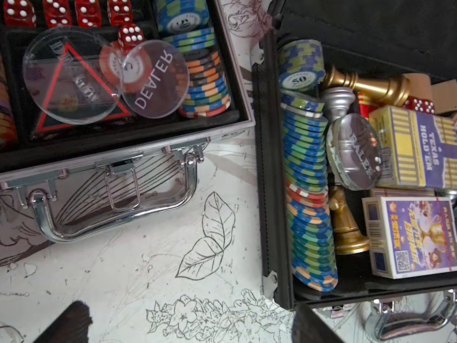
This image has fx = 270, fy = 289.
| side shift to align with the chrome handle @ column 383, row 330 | 168 millimeters to the right |
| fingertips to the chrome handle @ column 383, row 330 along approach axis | 84 millimeters |
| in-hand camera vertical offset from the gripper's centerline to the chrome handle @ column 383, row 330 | 136 millimeters down |
